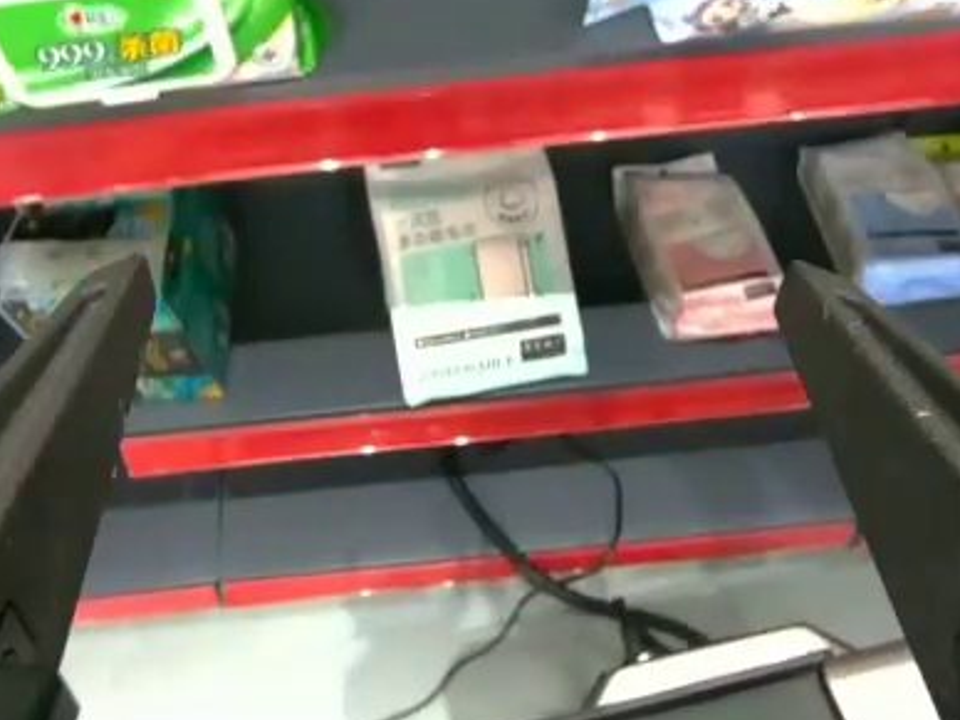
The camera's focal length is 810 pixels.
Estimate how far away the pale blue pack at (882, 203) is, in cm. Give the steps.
Physical span ≈ 18.8 cm
Opposite edges: (851, 141), (930, 299)
Span in pixels = √((930 − 851)² + (299 − 141)²) = 177 px
Distance = focal length × physical span / span in pixels = 810 × 18.8 / 177 = 86.0 cm
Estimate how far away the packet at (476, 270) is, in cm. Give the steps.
Physical span ≈ 17.3 cm
Opposite edges: (384, 288), (564, 254)
Span in pixels = √((564 − 384)² + (288 − 254)²) = 183 px
Distance = focal length × physical span / span in pixels = 810 × 17.3 / 183 = 76.6 cm
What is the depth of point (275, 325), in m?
0.87
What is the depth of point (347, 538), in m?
1.14
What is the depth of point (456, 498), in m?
1.14
